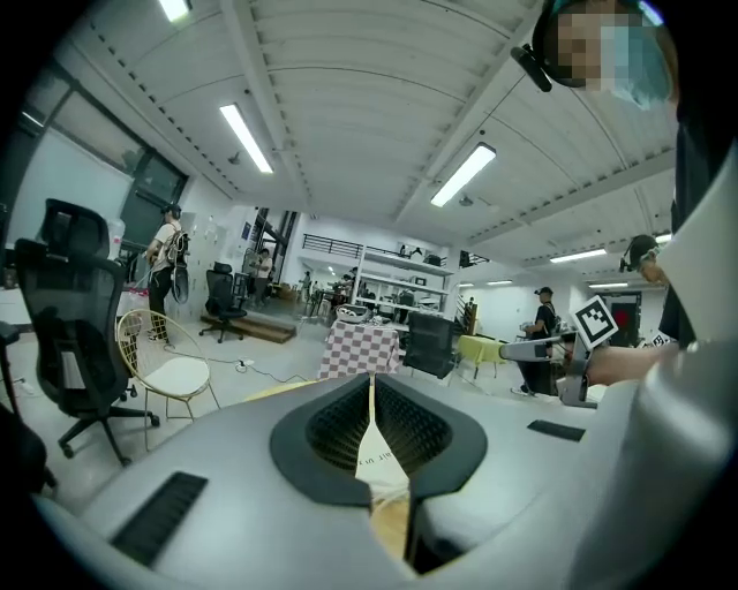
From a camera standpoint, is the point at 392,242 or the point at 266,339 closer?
the point at 266,339

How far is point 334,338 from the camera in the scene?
61.76 inches

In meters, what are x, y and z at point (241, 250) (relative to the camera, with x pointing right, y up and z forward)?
(-3.541, 1.088, 4.118)

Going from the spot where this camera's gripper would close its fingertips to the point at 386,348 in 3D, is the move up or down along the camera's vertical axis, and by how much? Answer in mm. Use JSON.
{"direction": "down", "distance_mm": 513}

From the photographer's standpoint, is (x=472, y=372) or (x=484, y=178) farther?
(x=472, y=372)

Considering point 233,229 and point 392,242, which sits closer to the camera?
point 233,229

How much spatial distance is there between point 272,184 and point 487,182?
151.70 inches

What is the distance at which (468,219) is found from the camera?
10.271ft

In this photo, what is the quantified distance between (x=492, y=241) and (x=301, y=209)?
14.606 ft

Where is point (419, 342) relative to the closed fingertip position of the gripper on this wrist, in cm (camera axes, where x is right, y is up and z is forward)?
(51.6, -51.0, 165.8)

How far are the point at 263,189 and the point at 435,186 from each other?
11.430 ft

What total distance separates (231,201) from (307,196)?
198.8cm

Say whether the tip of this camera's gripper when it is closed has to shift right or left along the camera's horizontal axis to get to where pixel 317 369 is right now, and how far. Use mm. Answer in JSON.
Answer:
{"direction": "left", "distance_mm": 685}

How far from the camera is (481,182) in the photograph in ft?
6.692

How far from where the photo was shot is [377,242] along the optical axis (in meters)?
5.338

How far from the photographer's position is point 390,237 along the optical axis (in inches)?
212.47

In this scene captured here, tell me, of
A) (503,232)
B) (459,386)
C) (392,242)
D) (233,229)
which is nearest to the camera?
(459,386)

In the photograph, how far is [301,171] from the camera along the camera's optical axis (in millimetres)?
2527

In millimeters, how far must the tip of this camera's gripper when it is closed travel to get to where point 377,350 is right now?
1596

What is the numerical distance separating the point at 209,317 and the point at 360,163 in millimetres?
3663

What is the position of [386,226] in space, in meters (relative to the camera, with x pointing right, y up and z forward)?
(0.393, 1.469, 3.871)

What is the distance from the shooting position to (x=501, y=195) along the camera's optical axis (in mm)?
2143

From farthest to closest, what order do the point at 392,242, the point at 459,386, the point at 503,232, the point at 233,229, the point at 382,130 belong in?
1. the point at 392,242
2. the point at 233,229
3. the point at 503,232
4. the point at 459,386
5. the point at 382,130

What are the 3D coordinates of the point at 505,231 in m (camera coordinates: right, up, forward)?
(2.681, 1.166, 2.832)

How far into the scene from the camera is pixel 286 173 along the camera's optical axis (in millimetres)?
2611

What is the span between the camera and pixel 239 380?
136.1cm

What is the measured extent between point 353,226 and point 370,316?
160.49 inches
